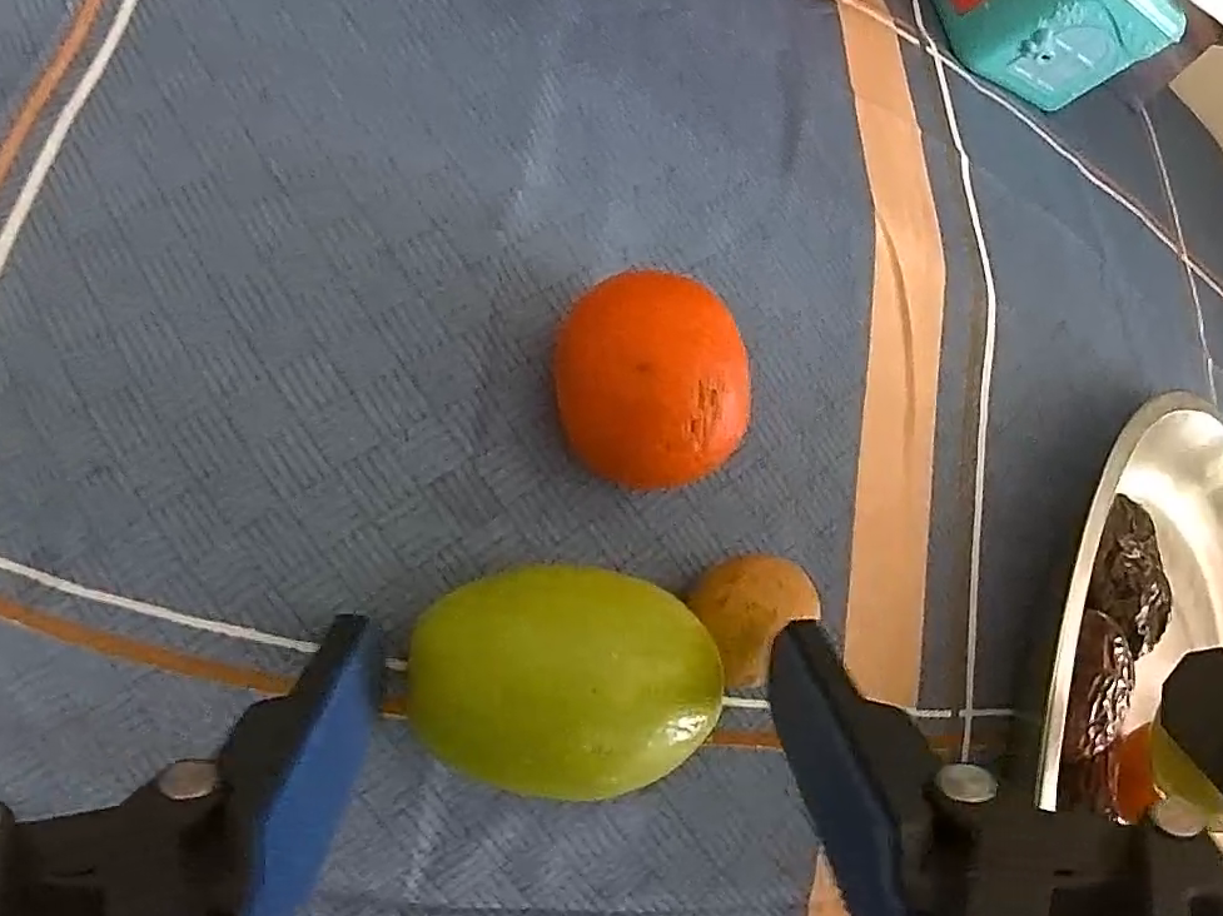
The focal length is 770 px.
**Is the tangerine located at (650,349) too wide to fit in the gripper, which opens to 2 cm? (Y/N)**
Y

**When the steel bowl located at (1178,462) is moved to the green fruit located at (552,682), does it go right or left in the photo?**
left

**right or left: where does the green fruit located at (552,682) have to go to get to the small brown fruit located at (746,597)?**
right

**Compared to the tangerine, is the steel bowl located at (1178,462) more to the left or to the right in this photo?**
right

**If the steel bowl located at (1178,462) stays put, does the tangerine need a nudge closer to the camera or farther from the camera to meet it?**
farther

